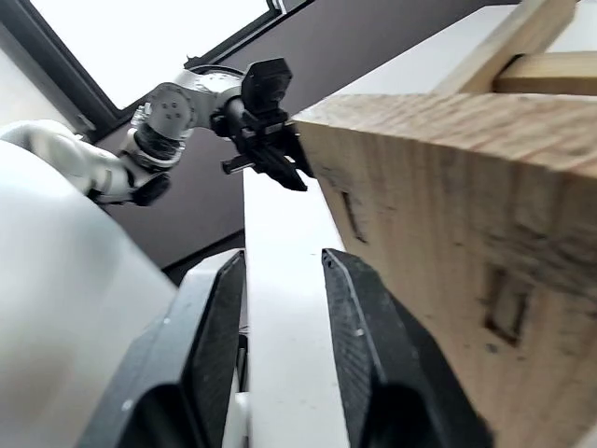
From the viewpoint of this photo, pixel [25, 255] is 190 millimeters away.
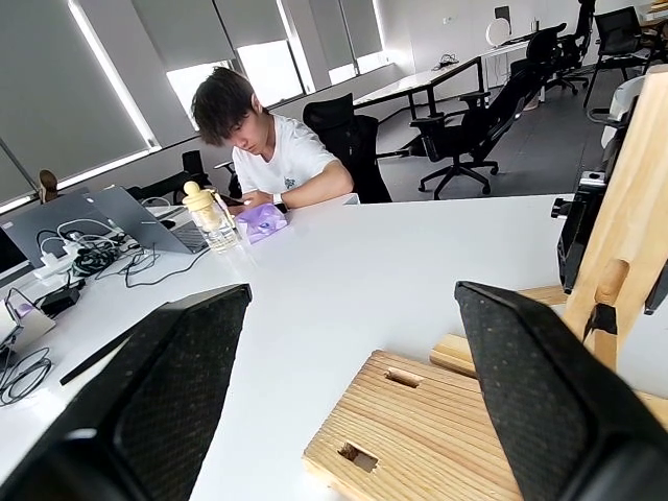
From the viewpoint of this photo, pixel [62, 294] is 803 millimeters away.
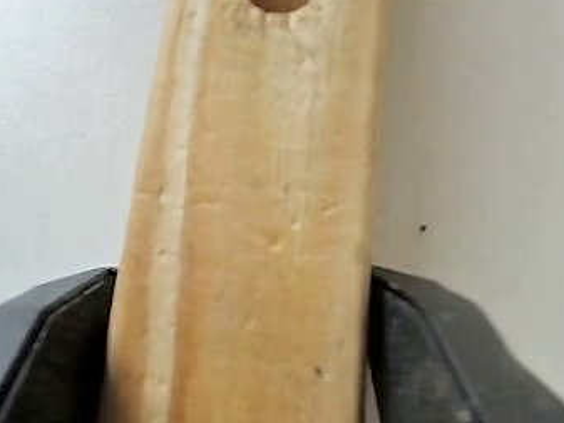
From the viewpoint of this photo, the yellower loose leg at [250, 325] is 75 millimeters away.
